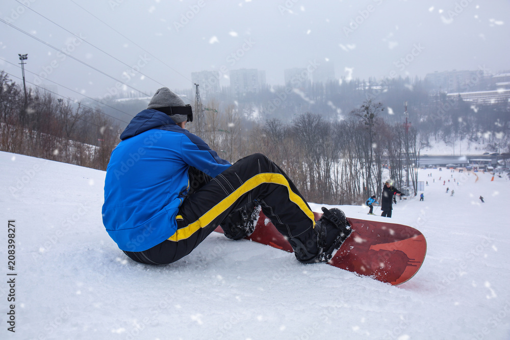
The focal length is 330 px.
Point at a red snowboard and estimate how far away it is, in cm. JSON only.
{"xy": [363, 247], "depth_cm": 160.7}
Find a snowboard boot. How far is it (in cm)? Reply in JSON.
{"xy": [323, 238], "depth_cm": 156.8}
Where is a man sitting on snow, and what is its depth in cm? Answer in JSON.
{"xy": [200, 193], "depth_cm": 140.5}
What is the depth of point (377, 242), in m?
1.63
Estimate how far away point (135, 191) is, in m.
1.31
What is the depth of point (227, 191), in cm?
140.8
